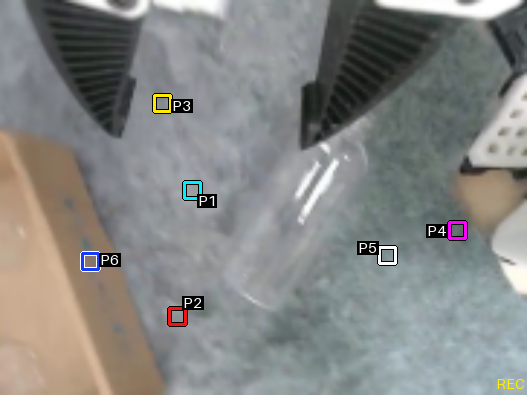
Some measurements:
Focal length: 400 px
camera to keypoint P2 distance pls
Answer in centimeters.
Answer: I'd estimate 23.4 cm.
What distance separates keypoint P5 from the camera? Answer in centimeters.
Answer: About 22.9 cm from the camera.
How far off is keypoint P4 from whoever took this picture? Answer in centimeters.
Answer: About 22.7 cm.
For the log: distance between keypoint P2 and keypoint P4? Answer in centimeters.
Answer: It's about 16.6 cm.
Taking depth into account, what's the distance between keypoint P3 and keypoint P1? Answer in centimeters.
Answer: About 5.5 cm, straight-line.
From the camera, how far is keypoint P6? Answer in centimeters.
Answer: Somewhere near 20.8 cm.
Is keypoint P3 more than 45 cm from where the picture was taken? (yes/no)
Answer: no
